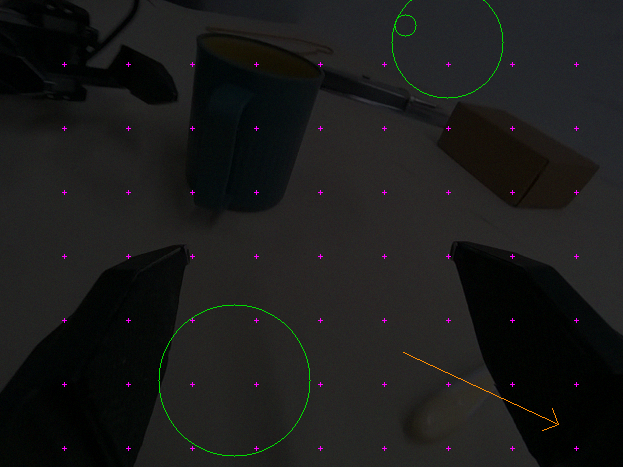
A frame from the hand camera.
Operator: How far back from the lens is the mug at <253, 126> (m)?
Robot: 0.207
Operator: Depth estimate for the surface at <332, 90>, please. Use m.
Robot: 0.530
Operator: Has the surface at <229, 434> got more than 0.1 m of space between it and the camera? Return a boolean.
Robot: true
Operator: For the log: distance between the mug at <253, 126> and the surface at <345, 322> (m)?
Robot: 0.115
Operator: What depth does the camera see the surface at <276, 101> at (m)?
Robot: 0.204
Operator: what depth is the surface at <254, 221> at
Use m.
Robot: 0.240
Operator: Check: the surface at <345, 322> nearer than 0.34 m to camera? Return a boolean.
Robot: true
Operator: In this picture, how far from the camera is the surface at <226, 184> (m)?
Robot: 0.213
